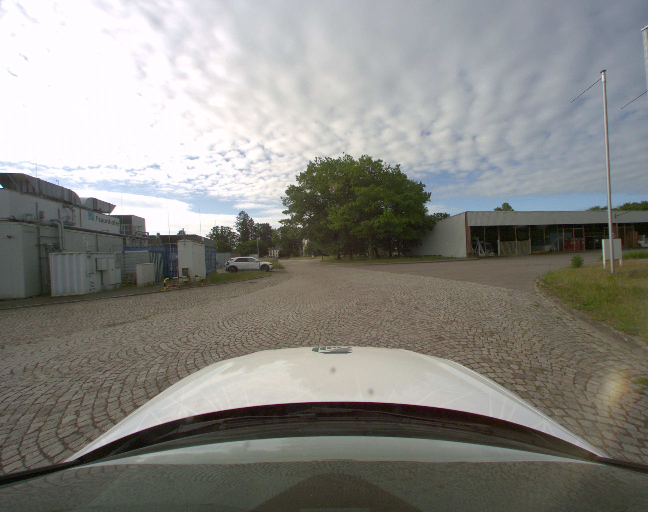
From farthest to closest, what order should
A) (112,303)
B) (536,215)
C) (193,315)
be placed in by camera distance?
(536,215)
(112,303)
(193,315)

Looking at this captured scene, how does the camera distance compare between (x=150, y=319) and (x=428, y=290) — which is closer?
(x=150, y=319)

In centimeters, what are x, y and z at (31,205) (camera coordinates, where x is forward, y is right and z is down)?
(1213, -1488, -240)

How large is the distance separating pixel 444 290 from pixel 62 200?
21001mm

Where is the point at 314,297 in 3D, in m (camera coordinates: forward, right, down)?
(8.31, -0.48, 1.46)

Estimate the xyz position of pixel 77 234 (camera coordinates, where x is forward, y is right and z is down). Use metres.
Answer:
(14.42, -14.92, -1.16)

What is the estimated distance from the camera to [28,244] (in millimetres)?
11425

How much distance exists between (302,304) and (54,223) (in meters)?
16.0

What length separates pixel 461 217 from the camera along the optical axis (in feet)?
98.3

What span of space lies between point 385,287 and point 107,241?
64.1ft

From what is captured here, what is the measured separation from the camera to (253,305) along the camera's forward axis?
24.7 ft

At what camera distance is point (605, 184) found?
32.1 feet

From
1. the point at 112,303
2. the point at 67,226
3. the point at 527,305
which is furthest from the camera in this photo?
the point at 67,226

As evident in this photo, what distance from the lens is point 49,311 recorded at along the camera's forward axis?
875cm

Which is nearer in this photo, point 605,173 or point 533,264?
point 605,173

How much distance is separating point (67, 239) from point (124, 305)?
829 centimetres

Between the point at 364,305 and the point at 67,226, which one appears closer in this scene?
the point at 364,305

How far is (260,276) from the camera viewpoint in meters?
18.5

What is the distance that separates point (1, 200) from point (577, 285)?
22.8m

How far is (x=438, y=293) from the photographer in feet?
26.2

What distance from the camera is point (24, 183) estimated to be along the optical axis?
40.9ft

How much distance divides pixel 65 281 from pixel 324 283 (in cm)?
1233

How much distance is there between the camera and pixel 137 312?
8.22 meters
